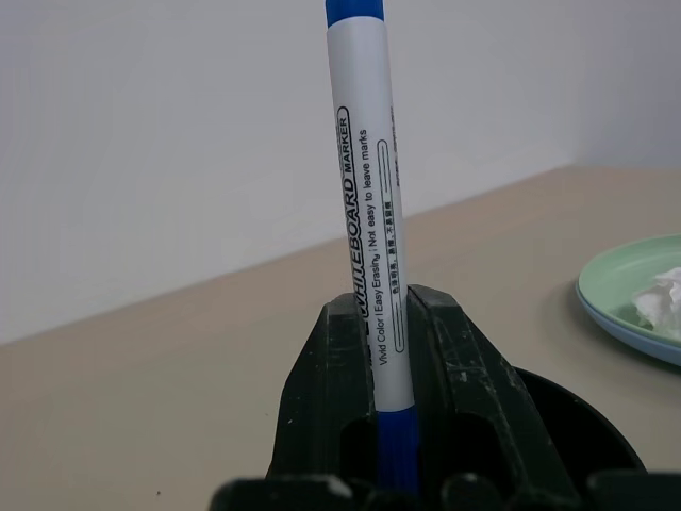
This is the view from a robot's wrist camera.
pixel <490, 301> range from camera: 15 inches
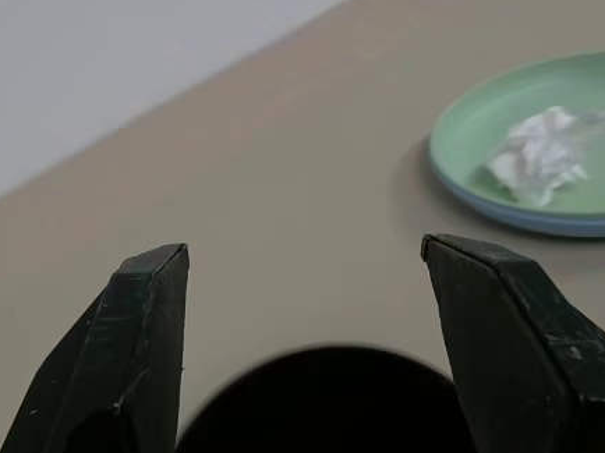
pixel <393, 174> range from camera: 16 inches
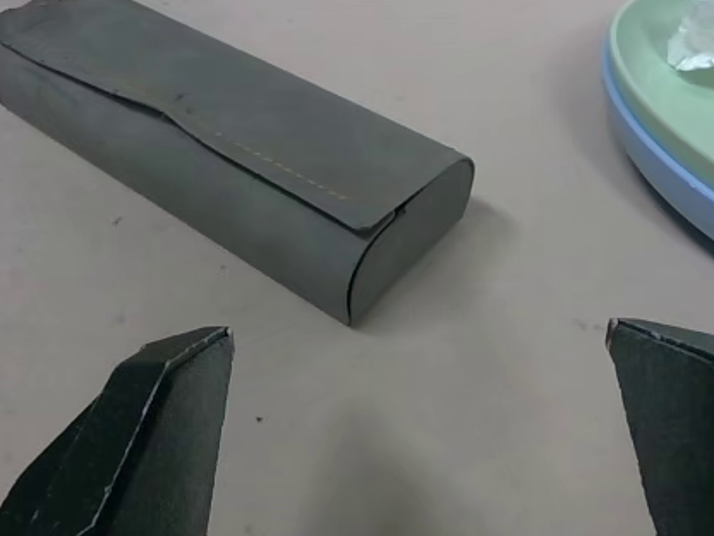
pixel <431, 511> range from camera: 5 inches
